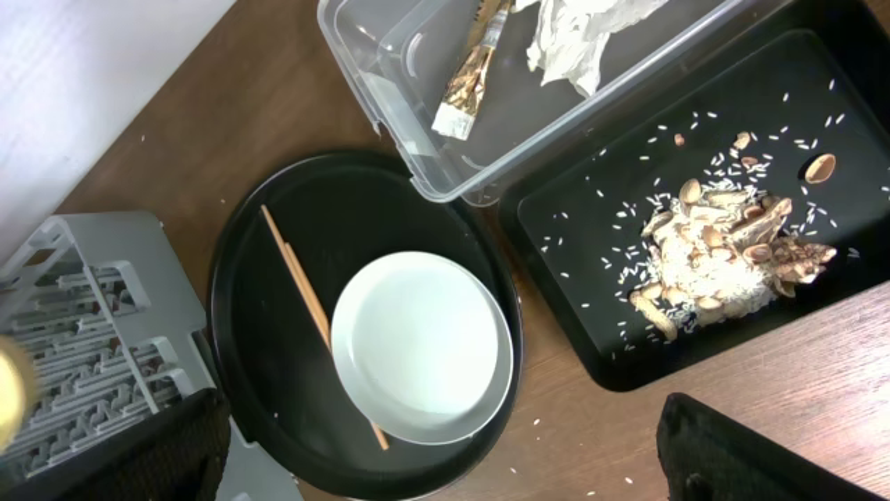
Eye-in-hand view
Query: Please estimate the fingertips' distance from the gold wrapper at (462, 102). [centimetres] Round it. Reply in plain English.
Result: The gold wrapper at (462, 102) is 33 centimetres away.
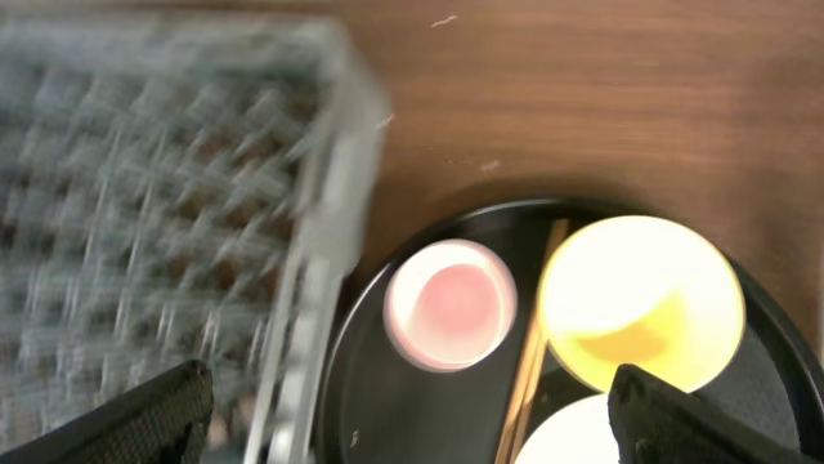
Query: Please estimate the fingertips' distance from the yellow round bowl at (641, 297). [centimetres] Round it. Reply in plain English.
Result: The yellow round bowl at (641, 297) is 28 centimetres away.
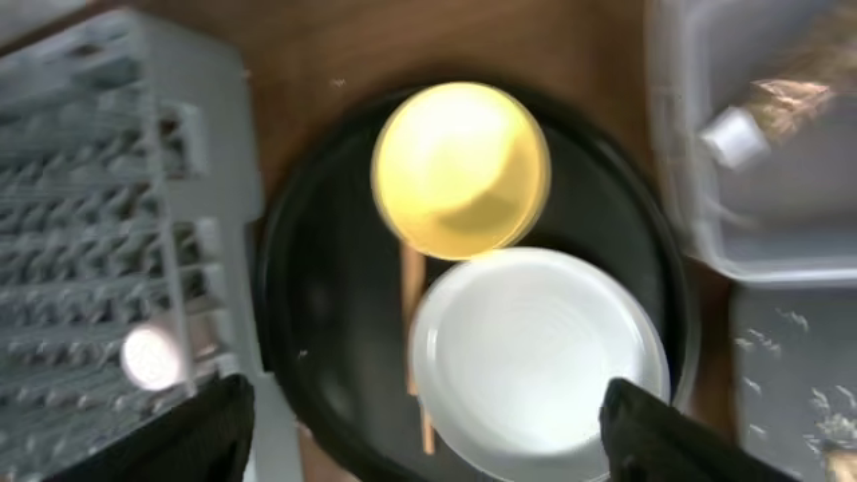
Query: Please estimate the fingertips' distance from the yellow round bowl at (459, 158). [centimetres] Round it. Reply in plain English.
Result: The yellow round bowl is 26 centimetres away.
